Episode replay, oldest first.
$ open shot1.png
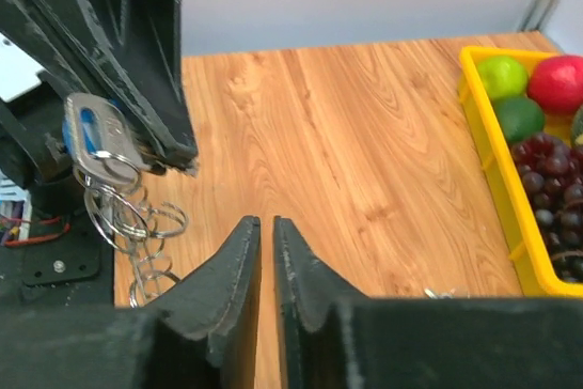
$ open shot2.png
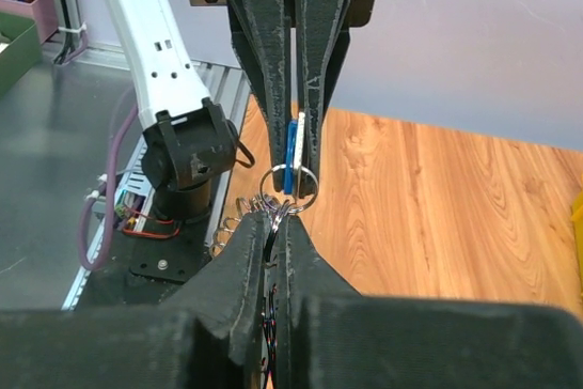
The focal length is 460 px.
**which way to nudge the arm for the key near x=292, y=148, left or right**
Right.

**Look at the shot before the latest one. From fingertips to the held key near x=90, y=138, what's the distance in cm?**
5.9 centimetres.

